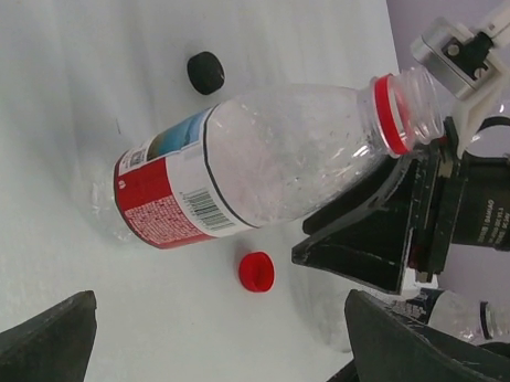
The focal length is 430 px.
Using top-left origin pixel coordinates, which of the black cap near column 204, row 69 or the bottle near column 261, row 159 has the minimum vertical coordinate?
the black cap

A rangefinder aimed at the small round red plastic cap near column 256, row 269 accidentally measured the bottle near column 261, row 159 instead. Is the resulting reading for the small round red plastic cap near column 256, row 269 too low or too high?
too low

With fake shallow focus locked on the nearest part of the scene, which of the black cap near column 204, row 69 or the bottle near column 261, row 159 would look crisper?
the bottle

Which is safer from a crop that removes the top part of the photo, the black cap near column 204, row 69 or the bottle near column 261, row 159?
the bottle

